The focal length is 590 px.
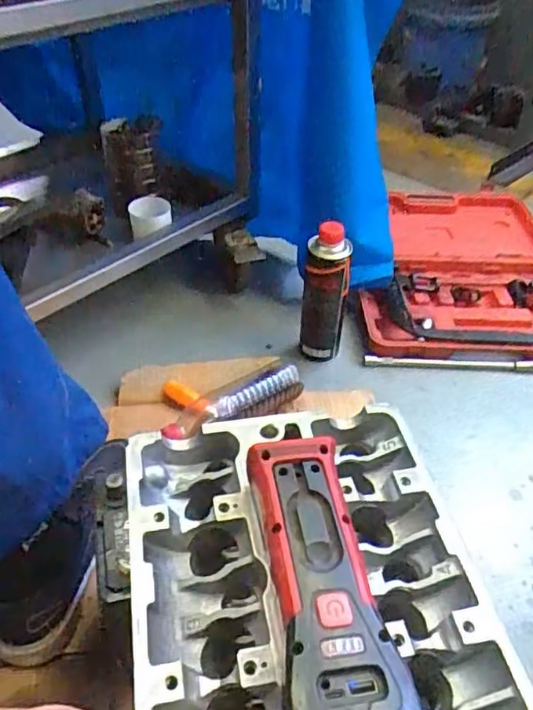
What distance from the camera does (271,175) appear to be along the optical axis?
109.4 cm

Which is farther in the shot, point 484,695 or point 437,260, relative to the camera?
point 437,260

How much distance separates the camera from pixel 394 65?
2047 millimetres

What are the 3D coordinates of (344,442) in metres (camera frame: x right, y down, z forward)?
(0.057, 0.064, 0.428)

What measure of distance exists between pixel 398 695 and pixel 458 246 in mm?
1160

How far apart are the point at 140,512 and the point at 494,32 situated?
1980mm

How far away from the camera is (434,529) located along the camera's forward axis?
35.8 centimetres

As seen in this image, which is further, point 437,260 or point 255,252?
point 437,260

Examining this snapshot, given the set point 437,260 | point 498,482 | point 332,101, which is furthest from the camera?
point 437,260

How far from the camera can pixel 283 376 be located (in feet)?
2.789

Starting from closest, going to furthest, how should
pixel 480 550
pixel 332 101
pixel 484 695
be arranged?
1. pixel 484 695
2. pixel 480 550
3. pixel 332 101

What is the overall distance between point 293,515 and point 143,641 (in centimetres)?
10.0

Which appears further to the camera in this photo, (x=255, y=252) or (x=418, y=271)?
(x=418, y=271)

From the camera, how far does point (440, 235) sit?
4.230 ft

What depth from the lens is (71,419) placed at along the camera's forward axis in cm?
56.3

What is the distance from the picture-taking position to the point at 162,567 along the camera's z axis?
350 mm

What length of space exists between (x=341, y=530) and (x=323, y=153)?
0.881 metres

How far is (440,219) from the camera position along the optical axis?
131.7 cm

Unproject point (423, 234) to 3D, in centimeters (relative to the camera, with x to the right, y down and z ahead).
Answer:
(34.3, -26.4, 129.1)

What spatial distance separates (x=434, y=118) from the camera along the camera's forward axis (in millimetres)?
1988

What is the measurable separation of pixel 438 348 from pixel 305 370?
23.3cm

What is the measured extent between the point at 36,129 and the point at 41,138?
0.023m

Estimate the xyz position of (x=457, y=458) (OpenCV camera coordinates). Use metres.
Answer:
(0.269, 0.146, 0.827)
